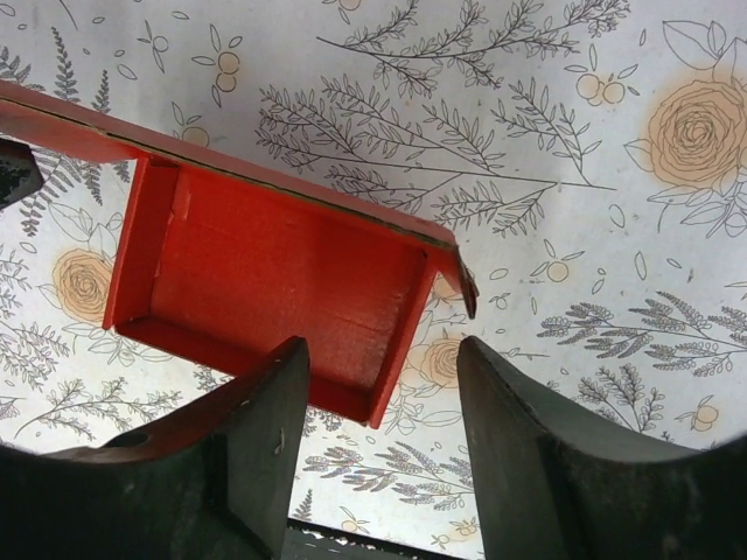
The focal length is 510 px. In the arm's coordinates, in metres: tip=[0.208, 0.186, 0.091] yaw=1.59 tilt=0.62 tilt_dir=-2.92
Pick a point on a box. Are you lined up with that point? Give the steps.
Box: pixel (265, 259)
Spot straight below the gripper: (410, 280)
Error right in the picture ≈ -0.066 m
Error up in the picture ≈ 0.007 m
Picture right, in the arm's axes = (cos(yaw), sin(yaw)) = (cos(1.59), sin(1.59)) = (-0.019, 1.000)
Picture up, in the arm's axes = (-sin(yaw), cos(yaw)) = (-1.000, -0.019)
Move = error right × picture right + error up × picture up = -0.066 × (-0.019, 1.000) + 0.007 × (-1.000, -0.019) = (-0.006, -0.066) m
New position = tip + move = (0.208, 0.186) + (-0.006, -0.066) = (0.202, 0.120) m
Length of the move = √((-0.006)² + (-0.066)²) = 0.066 m
Lined up (within 0.02 m)? 0.066 ≥ 0.02, so no
